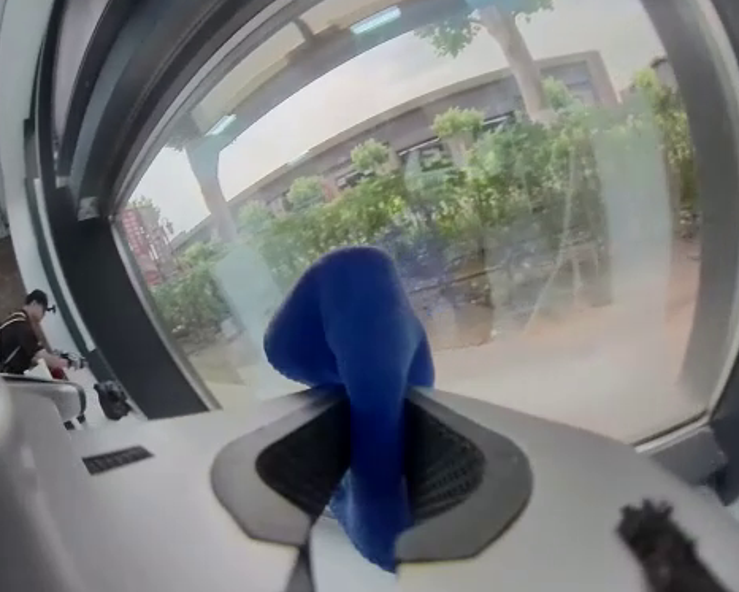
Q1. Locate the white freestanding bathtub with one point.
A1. White freestanding bathtub not visible.

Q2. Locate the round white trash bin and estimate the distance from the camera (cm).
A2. Not in this picture.

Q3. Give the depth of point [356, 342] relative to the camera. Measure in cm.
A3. 9.8

